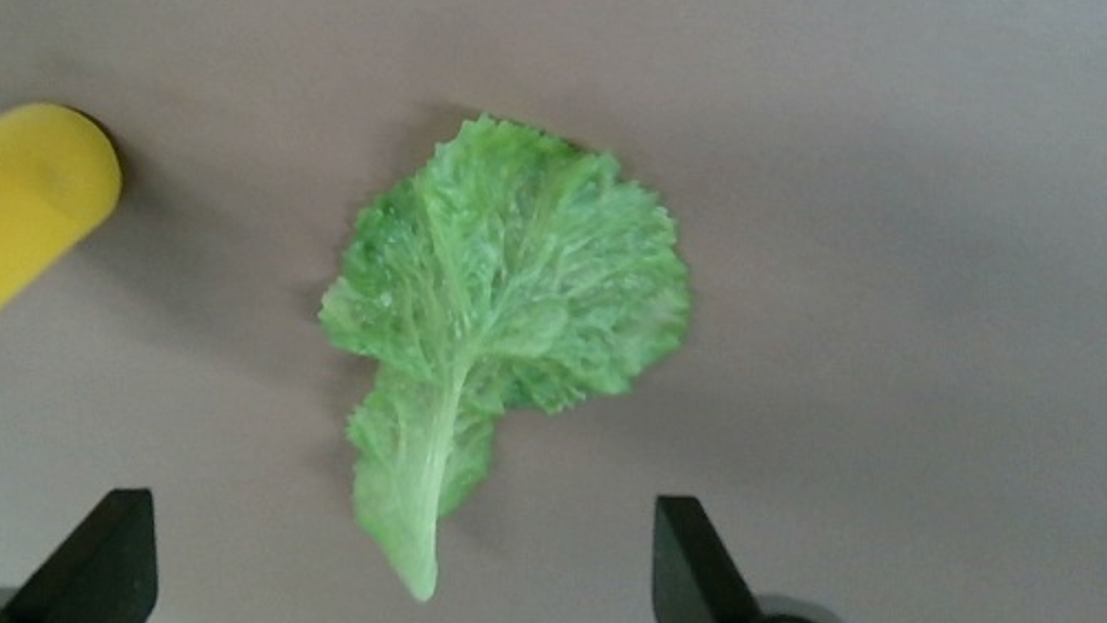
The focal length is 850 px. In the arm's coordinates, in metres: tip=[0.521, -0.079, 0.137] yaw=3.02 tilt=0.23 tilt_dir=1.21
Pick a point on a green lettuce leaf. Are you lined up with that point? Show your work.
Green lettuce leaf: at (513, 278)
Where the gripper would land: (451, 262)
Gap right in the image ≈ 0.021 m
Gap up in the image ≈ -0.006 m
Image right, in the arm's axes = (cos(yaw), sin(yaw)) = (cos(3.02), sin(3.02)) = (-0.993, 0.121)
Image up, in the arm's axes = (-sin(yaw), cos(yaw)) = (-0.121, -0.993)
Move = gap right × image right + gap up × image up = 0.021 × (-0.993, 0.121) + (-0.006) × (-0.121, -0.993) = (-0.020, 0.008) m
Goal = tip + move = (0.521, -0.079) + (-0.020, 0.008) = (0.501, -0.071) m
Length of the move = √((-0.020)² + 0.008²) = 0.022 m
Lined up (within 0.02 m)? 0.022 ≥ 0.02, so no
